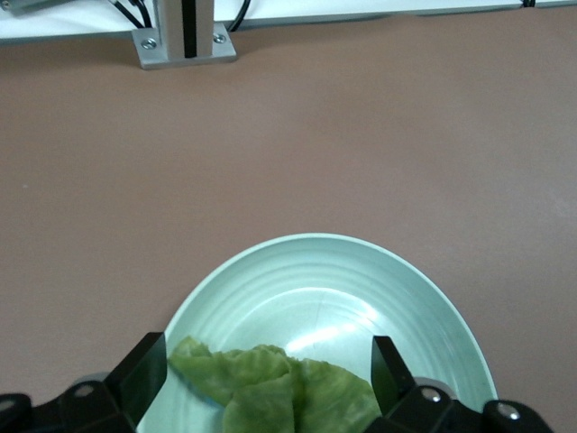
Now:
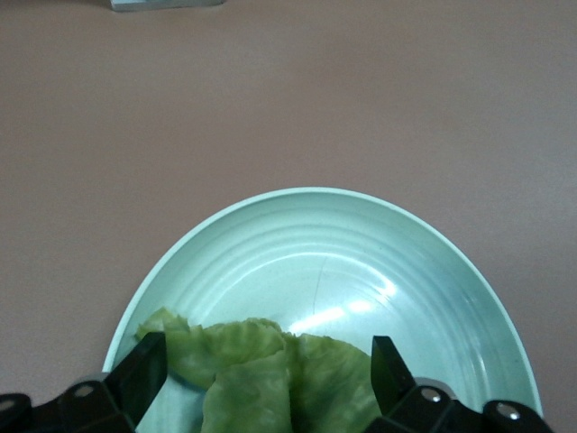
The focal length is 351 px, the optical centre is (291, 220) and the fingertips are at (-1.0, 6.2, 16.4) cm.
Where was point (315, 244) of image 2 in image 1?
[315, 280]
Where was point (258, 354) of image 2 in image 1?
[268, 377]
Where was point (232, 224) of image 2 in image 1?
[246, 264]
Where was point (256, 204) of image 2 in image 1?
[266, 248]
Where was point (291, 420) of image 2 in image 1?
[295, 432]
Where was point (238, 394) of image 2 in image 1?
[252, 410]
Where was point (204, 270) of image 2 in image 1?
[222, 303]
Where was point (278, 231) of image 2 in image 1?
[284, 269]
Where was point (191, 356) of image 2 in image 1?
[213, 378]
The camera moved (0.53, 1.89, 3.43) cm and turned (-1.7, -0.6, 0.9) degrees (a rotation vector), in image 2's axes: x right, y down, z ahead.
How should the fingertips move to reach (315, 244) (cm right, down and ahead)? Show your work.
In image 1: (315, 280)
Lens distortion: small
Without the rotation = (315, 280) rotated by (1.7, 0.6, -0.9) degrees = (319, 269)
Disparity in y = 269 - 244 = 25 px
Pixels from centre = 269 - 220 = 49 px
Depth = (focal length * move down - pixels from centre * move ahead) / disparity = (351 * 1.89 - 49 * 3.43) / 25 = (663.39 - 168.07) / 25 = 495.32 / 25 = 19.8 cm
Right of the camera = (x - centre x) * depth / focal length = (315 - 291) * 19.8 / 351 = 1.4 cm
Down from the camera = (y - centre y) * depth / focal length = (244 - 220) * 19.8 / 351 = 1.4 cm
Offset = (right, down, depth) - fingertips = (1.4, 1.4, 19.8) - (-1.0, 6.2, 16.4) = (2.4, -4.8, 3.4) cm
If I closed now, would that point be between the fingertips? no
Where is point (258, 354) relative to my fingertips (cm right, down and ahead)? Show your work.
In image 1: (268, 377)
Lens distortion: small
Without the rotation = (268, 377) rotated by (1.7, 0.6, -0.9) degrees = (274, 365)
Disparity in x = 274 - 258 = 16 px
Pixels from centre = 274 - 291 = -17 px
Depth = (focal length * move right - pixels from centre * move ahead) / disparity = (351 * 0.53 - (-17) * 3.43) / 16 = (186.03 - (-58.31)) / 16 = 244.34 / 16 = 15.3 cm
Right of the camera = (x - centre x) * depth / focal length = (258 - 291) * 15.3 / 351 = -1.4 cm
Down from the camera = (y - centre y) * depth / focal length = (354 - 220) * 15.3 / 351 = 5.8 cm
Offset = (right, down, depth) - fingertips = (-1.4, 5.8, 15.3) - (-1.0, 6.2, 16.4) = (-0.4, -0.4, -1.1) cm
If I closed now, would that point be between the fingertips? yes
